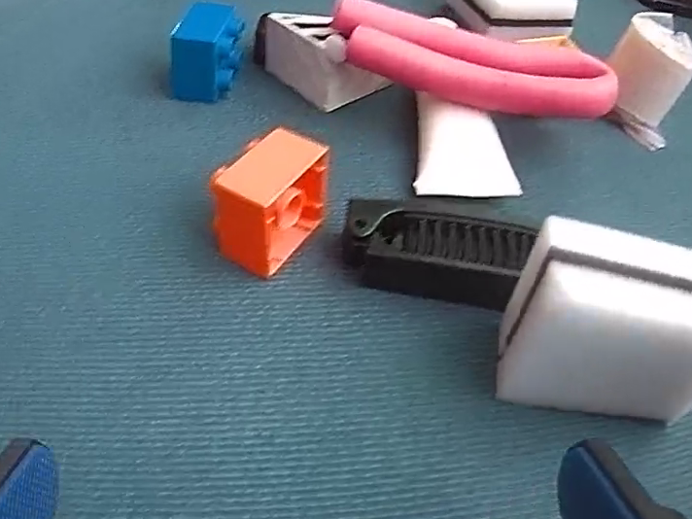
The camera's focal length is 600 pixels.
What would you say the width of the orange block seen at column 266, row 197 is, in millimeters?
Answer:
43 millimeters
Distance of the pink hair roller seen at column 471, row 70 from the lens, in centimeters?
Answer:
20 centimeters
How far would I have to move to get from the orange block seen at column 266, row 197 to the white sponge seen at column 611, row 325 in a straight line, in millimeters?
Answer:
94 millimeters
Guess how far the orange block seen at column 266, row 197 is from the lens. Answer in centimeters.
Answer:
16 centimeters
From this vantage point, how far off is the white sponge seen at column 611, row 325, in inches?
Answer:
5 inches
